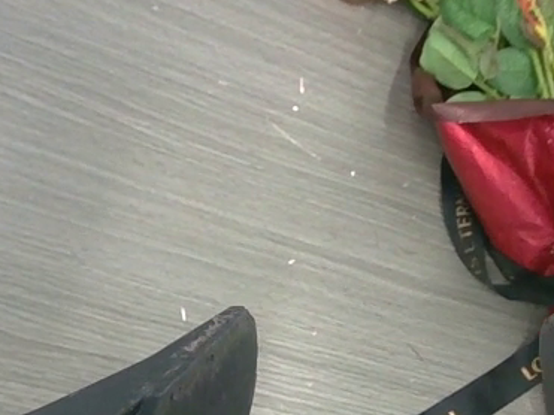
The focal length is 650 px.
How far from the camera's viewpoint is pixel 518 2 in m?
0.393

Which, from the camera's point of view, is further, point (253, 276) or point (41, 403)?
point (253, 276)

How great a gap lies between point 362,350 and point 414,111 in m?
0.170

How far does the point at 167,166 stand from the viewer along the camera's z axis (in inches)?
15.80

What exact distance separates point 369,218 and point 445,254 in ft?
0.187

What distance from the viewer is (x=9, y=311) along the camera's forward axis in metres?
0.362

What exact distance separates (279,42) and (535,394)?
288 mm

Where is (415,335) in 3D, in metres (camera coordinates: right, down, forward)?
(0.087, 0.080, 0.395)

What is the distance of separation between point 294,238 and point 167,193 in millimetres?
78

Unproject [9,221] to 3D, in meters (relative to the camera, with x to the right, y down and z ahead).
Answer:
(-0.139, 0.009, 0.377)

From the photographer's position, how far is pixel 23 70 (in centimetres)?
40.4

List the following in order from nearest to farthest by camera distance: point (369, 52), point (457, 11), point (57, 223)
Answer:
point (57, 223) < point (457, 11) < point (369, 52)

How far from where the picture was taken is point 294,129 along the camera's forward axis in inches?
16.68

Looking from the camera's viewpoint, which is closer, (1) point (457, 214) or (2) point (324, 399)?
(2) point (324, 399)

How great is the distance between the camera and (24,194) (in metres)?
0.383

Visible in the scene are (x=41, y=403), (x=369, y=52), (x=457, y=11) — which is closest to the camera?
(x=41, y=403)

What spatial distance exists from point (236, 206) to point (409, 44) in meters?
0.177

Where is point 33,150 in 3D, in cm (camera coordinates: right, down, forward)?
(-13.1, -3.1, 39.1)

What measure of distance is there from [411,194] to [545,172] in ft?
0.293

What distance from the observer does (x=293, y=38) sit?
1.456ft

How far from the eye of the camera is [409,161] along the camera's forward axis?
432mm

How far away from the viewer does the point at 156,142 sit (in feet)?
1.328

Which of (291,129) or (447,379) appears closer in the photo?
(447,379)
